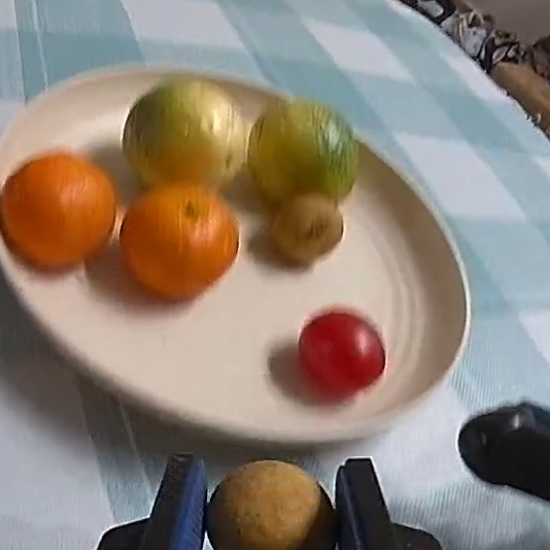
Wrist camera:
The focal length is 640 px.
If the small brown fruit near (273, 527) and the red tomato near (341, 355) were lined up directly in front of the lens without changing how far each is from it, which would be at least partly hidden, the small brown fruit near (273, 527) or the red tomato near (341, 355)?
the red tomato
Switching sharp focus from the small brown fruit near (273, 527) to the red tomato near (341, 355), should the focus distance move farther or nearer?
farther
If a gradient fades the image to black at its top edge, which of the red tomato near (341, 355) or the small brown fruit near (273, 527) would be dimmed more?
the red tomato
